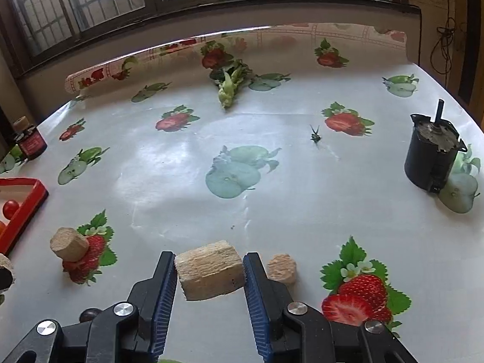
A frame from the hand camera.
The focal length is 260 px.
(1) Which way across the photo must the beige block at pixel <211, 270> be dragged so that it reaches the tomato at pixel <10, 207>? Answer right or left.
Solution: Left.
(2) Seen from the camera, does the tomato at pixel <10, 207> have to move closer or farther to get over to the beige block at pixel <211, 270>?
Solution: Closer.
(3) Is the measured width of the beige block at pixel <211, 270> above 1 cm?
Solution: Yes.
